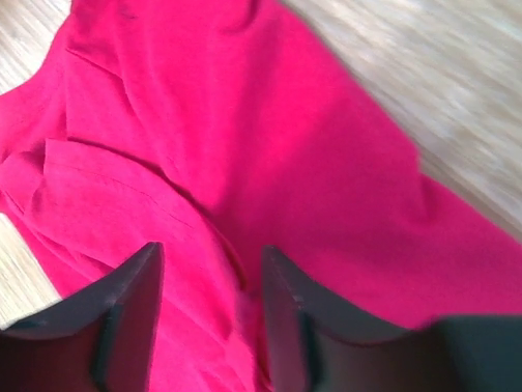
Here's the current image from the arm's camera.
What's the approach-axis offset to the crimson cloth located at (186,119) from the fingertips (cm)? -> 6 centimetres.
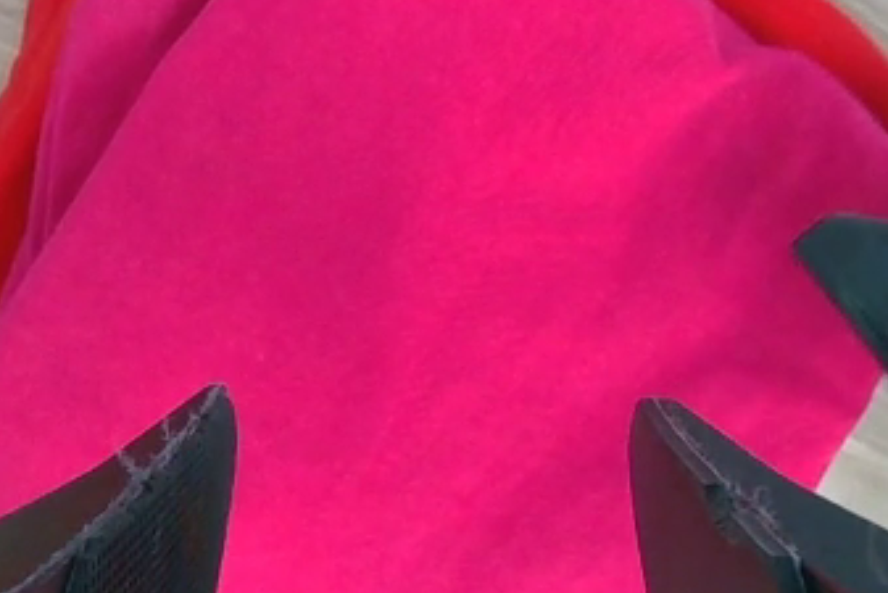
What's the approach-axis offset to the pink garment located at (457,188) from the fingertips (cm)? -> 9 centimetres.
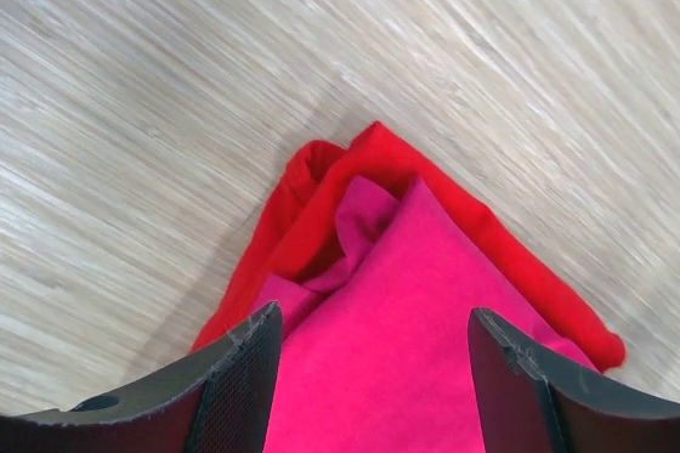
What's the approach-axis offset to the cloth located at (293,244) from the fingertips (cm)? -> 7 centimetres.
